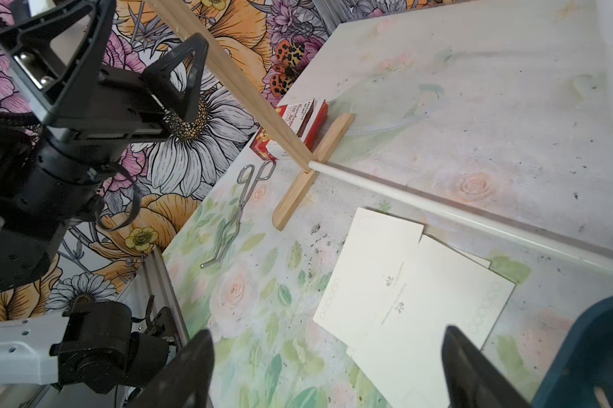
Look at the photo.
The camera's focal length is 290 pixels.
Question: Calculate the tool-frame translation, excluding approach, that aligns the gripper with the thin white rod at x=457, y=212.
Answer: right: 13.3cm, down: 7.9cm

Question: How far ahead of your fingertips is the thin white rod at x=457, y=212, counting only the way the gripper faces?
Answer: 18.8cm

